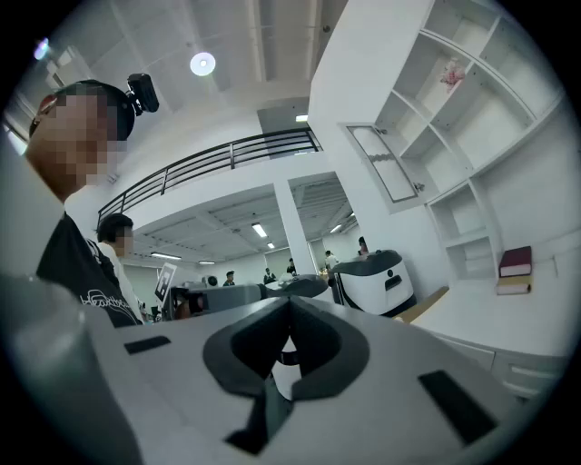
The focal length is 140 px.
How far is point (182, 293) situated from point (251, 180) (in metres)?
2.00

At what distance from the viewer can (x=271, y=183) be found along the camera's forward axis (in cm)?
189.7

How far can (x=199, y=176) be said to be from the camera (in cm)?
225.8

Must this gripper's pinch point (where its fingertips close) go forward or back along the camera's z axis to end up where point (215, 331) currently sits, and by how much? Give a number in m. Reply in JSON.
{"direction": "back", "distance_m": 0.051}

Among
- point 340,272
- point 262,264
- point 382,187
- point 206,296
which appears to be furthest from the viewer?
point 262,264

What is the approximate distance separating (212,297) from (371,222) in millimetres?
1690

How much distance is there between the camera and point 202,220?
2.41 m

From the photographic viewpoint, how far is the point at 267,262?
511.9 cm

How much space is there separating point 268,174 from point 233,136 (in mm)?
1772

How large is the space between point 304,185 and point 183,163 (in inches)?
101.35

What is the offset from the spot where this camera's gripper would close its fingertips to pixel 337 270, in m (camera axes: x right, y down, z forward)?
(0.416, 0.289, 1.010)

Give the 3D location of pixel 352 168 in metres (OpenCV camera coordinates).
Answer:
(0.777, -0.764, 1.517)

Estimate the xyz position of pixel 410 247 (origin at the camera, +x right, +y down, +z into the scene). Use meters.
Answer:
(1.046, 0.147, 0.951)

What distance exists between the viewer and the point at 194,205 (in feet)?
6.13

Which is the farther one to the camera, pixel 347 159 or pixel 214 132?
pixel 214 132

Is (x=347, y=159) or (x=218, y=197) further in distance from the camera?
(x=218, y=197)

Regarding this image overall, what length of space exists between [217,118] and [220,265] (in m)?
5.03

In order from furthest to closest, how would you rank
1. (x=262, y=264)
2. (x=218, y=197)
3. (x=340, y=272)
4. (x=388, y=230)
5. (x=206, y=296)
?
1. (x=262, y=264)
2. (x=218, y=197)
3. (x=388, y=230)
4. (x=340, y=272)
5. (x=206, y=296)

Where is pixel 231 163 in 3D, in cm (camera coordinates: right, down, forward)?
(-102.3, -119.9, 218.9)

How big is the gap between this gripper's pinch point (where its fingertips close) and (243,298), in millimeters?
52

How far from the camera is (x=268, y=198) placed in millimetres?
2740

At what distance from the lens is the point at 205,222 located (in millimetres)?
2538

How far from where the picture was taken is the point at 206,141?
258.4 centimetres

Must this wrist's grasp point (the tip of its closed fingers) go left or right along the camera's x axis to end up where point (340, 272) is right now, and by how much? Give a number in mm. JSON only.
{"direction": "right", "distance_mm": 428}

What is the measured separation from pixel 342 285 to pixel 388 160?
0.95 m

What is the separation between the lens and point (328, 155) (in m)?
2.03

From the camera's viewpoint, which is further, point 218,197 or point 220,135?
point 220,135
